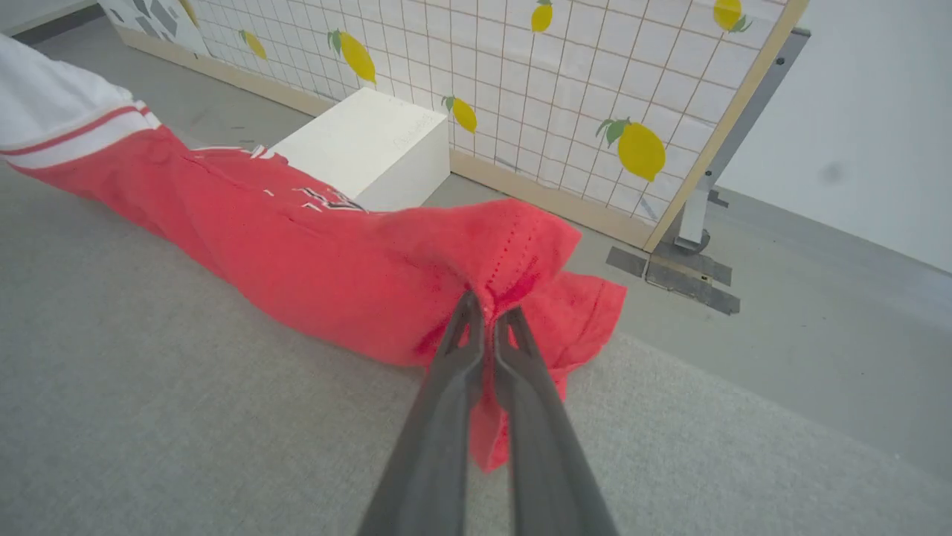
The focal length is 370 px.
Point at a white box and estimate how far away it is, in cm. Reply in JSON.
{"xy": [372, 150], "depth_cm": 68.4}
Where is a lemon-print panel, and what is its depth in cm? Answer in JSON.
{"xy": [595, 74], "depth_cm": 56.0}
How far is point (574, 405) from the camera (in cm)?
19.7
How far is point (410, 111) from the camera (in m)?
0.763
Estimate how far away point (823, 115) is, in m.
0.588
